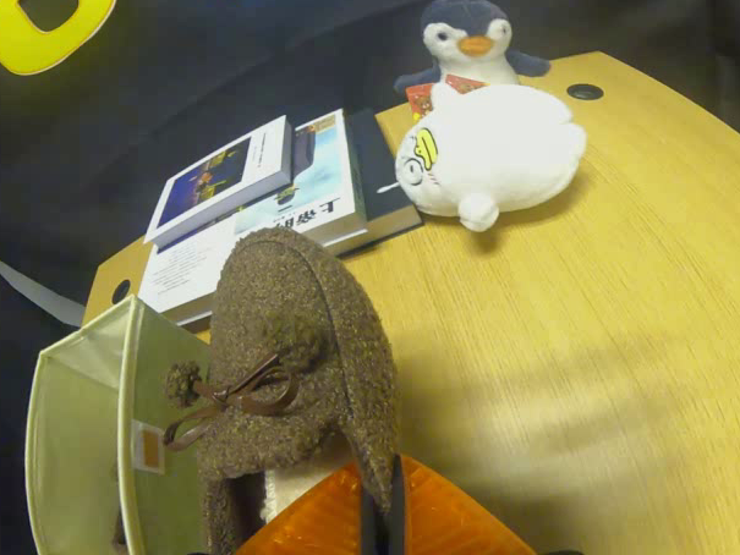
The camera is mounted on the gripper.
[INFO] the pale green storage box @ column 80, row 450 distance from the wooden table @ column 667, row 363: 0.576 meters
[INFO] closest to lens, the wooden table @ column 667, row 363 or the penguin plush @ column 469, row 37: the wooden table
[INFO] straight-line distance the penguin plush @ column 469, row 37 to the white plush toy @ column 495, row 157: 0.169 meters
[INFO] the white plush toy @ column 495, row 157 camera depth: 0.335 meters
[INFO] nearest to cam (the pale green storage box @ column 80, row 450|point column 209, row 116): the pale green storage box @ column 80, row 450
[INFO] point column 706, row 212 range from camera: 0.298 meters
[INFO] measured depth of point column 514, row 306: 0.337 meters
